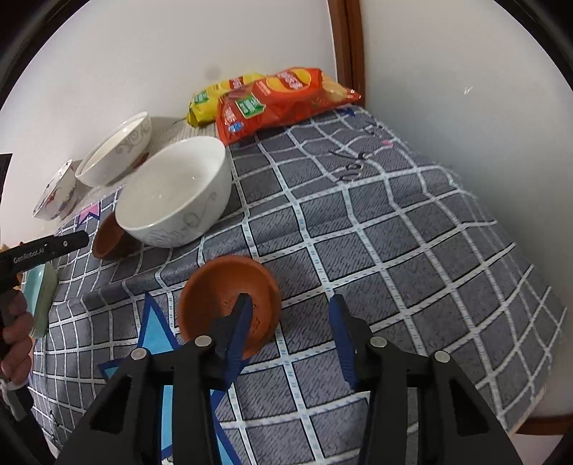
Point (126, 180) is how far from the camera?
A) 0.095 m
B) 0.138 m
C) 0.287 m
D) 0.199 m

C) 0.287 m

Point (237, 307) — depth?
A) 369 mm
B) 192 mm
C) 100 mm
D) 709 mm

C) 100 mm

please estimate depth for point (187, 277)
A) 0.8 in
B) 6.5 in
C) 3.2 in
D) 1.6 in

B) 6.5 in

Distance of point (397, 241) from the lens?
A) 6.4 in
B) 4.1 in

A) 6.4 in

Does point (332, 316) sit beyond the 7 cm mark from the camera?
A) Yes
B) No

A) Yes

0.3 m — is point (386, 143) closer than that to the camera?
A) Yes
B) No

A) Yes

